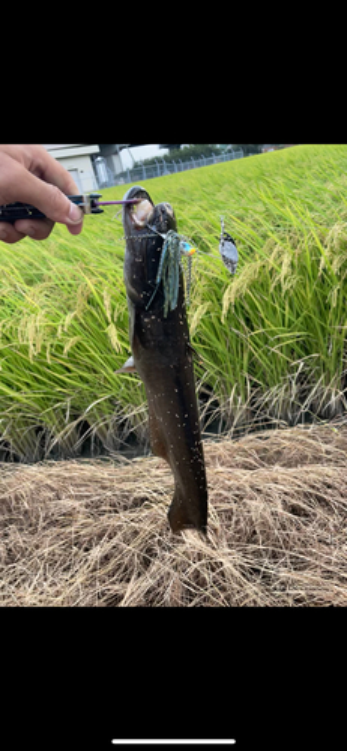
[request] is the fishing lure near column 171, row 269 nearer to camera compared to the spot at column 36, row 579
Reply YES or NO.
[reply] YES
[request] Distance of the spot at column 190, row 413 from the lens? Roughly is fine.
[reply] About 90cm from the camera.
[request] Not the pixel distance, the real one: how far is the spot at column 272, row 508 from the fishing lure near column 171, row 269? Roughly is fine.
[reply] 56cm or so.
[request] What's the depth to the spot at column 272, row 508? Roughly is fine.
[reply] 120cm or so.
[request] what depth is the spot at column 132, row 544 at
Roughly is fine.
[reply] That's 116cm.
